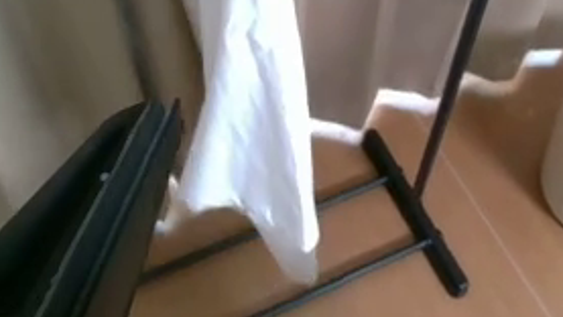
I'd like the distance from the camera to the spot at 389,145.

1.47 meters

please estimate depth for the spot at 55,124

1.07 meters

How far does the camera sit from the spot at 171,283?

1.31 meters

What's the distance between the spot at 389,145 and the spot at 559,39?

0.52 meters

